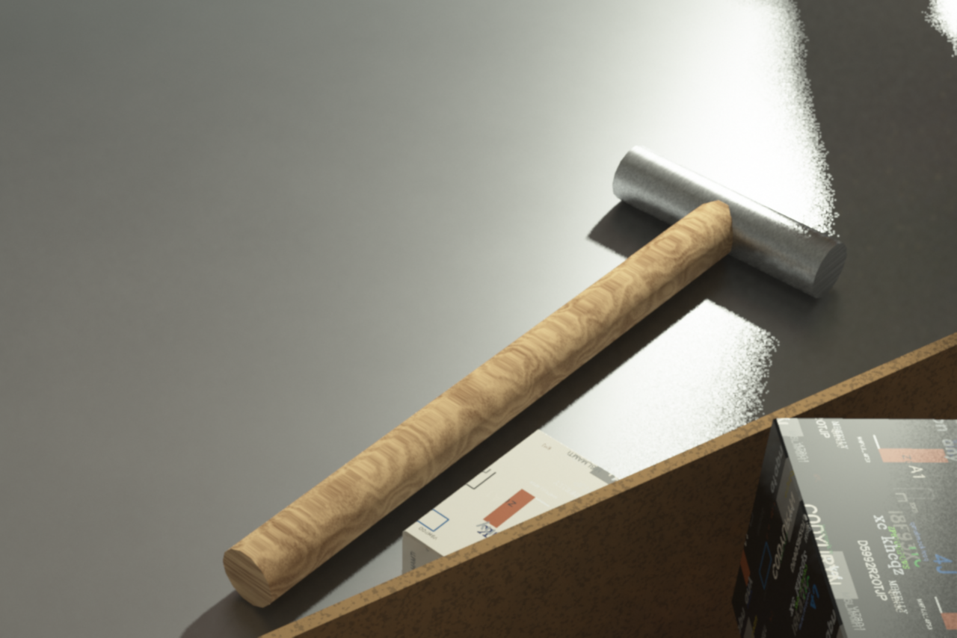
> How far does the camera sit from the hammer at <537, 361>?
803 mm.
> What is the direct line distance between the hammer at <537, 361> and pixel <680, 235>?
107 mm.
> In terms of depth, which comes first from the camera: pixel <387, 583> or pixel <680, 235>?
Pixel <387, 583>.
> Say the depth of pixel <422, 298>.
870 mm.
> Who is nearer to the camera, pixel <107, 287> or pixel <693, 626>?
Pixel <693, 626>.
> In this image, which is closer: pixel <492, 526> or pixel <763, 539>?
Pixel <763, 539>.
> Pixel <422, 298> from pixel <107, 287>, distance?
137 mm.
